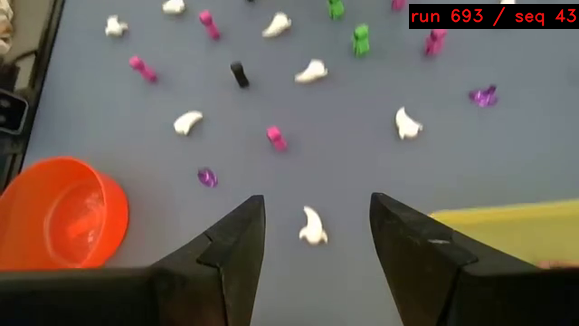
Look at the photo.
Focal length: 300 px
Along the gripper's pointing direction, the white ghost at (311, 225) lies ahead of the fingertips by 5 inches.
